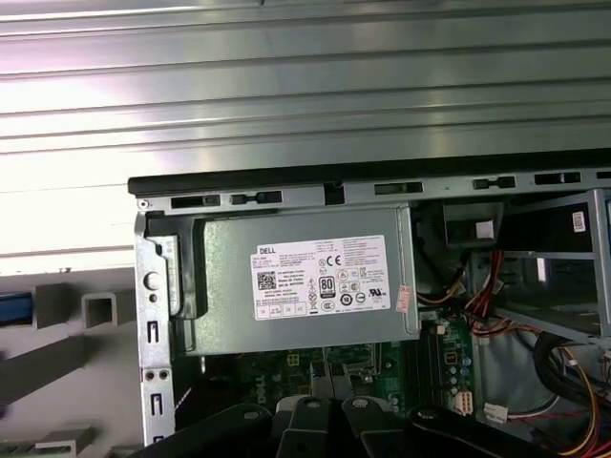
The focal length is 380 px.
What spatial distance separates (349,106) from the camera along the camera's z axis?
383mm

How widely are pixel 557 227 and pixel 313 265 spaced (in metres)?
0.172

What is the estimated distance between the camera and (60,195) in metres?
0.373

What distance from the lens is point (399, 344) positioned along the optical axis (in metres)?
0.354

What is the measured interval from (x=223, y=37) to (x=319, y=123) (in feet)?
0.433

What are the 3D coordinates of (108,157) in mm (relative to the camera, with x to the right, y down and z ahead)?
(-198, -76, 376)

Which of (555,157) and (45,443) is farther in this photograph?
(45,443)

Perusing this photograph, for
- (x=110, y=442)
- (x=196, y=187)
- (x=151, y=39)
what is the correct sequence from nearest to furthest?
1. (x=196, y=187)
2. (x=110, y=442)
3. (x=151, y=39)

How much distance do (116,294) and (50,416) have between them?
147mm

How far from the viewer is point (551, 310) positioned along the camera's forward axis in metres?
0.295

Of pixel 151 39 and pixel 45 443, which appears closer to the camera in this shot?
pixel 45 443

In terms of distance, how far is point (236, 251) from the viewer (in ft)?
0.706

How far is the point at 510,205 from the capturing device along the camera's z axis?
307mm

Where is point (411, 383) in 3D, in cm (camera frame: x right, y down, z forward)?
(9.9, 13.9, 35.1)

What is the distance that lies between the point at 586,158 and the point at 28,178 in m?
0.467

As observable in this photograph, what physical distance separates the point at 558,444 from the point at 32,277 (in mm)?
540

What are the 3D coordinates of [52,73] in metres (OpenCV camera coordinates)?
(-0.256, -0.162, 0.378)

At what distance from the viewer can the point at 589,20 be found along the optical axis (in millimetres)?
393

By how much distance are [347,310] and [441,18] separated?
1.115 ft

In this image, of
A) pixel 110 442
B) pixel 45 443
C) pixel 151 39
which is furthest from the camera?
pixel 151 39

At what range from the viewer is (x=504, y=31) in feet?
1.280

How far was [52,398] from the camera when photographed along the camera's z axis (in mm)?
357

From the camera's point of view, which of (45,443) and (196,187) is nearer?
(196,187)
